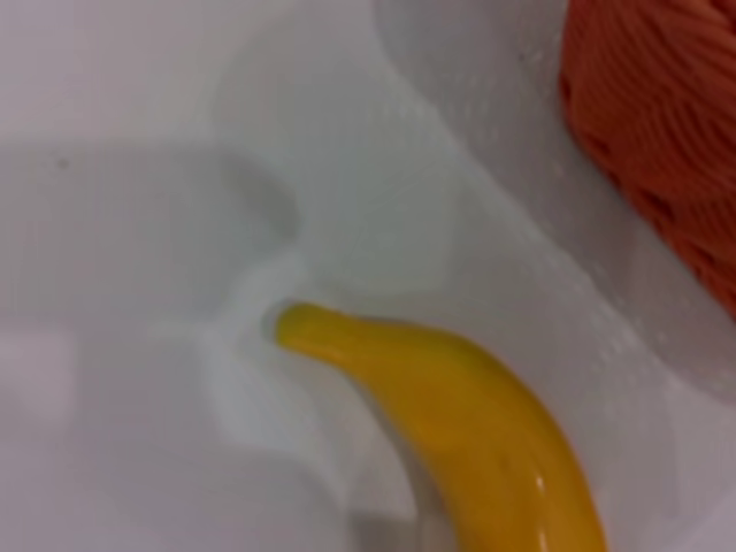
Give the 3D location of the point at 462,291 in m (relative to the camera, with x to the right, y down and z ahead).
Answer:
(0.032, 0.004, 0.220)

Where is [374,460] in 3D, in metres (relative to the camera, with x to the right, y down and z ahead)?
(0.004, 0.054, 0.207)

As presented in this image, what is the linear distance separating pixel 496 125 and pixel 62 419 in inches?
6.27

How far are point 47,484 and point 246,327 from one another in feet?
0.221

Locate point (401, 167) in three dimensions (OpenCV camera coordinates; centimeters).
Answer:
(1.3, -3.6, 22.3)

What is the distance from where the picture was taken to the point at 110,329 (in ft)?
0.655

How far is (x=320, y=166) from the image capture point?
218 millimetres

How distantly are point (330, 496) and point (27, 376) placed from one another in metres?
0.091

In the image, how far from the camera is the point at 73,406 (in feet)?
0.640

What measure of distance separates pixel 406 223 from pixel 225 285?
0.059 m

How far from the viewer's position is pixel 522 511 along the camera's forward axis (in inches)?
7.18

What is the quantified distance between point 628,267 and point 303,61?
12.5cm

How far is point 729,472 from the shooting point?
22.7 cm

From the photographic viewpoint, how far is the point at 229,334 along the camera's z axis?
20.5cm

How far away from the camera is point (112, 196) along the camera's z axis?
0.206m

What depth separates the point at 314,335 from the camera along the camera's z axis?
0.653ft

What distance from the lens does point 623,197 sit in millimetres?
231

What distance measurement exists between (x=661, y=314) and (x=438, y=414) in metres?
0.092
